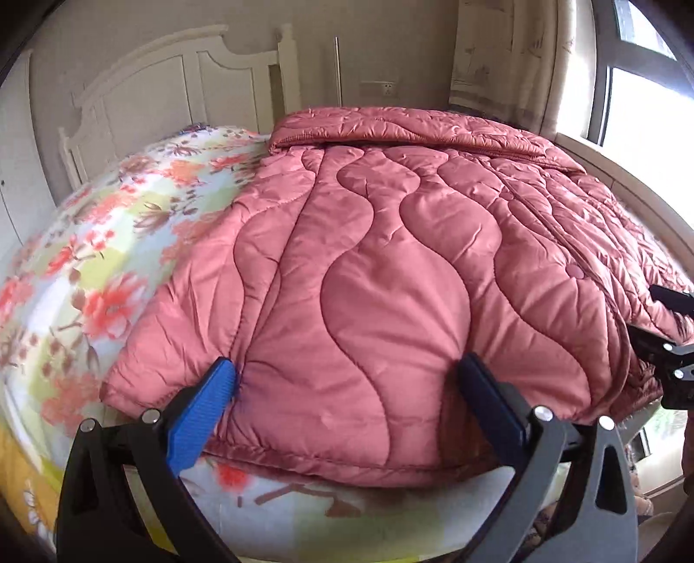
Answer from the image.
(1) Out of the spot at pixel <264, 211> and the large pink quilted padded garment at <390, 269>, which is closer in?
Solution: The large pink quilted padded garment at <390, 269>
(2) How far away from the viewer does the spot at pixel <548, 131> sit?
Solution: 47.4 cm
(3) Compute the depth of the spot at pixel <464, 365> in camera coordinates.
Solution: 9.8 cm
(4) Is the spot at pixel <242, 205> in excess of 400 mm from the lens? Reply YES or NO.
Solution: NO
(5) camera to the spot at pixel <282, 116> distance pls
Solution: 102.2 cm
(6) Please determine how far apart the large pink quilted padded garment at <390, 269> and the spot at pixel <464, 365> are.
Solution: 6.4 cm
